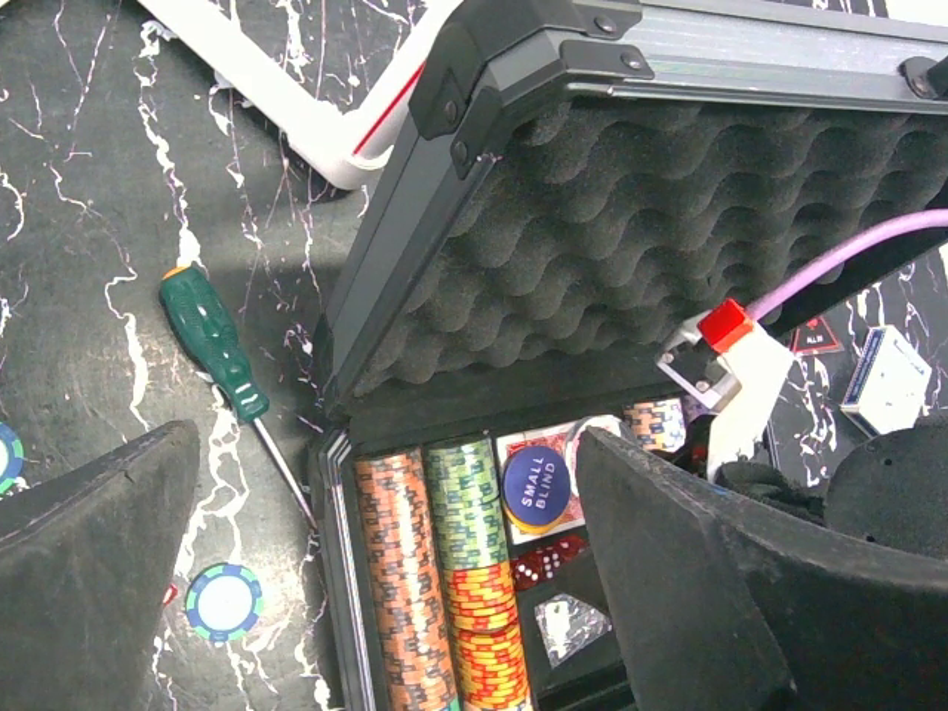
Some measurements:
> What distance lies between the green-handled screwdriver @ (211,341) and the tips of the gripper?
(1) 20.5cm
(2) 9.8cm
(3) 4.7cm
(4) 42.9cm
1
